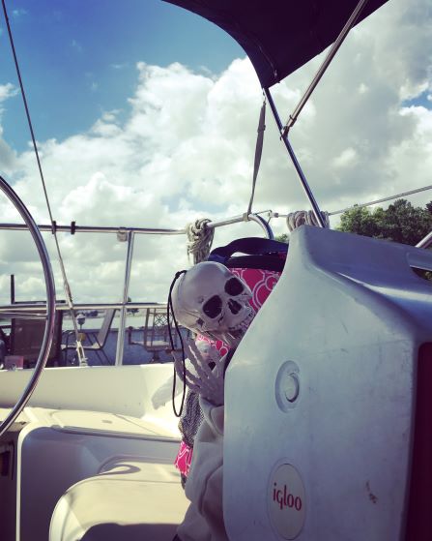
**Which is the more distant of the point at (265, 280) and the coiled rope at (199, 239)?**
The coiled rope at (199, 239)

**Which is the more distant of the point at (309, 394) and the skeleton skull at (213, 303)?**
The skeleton skull at (213, 303)

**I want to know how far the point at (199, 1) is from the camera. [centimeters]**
223.1 cm

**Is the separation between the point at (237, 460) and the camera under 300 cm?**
Yes

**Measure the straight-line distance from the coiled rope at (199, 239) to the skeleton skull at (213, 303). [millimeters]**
1591 mm

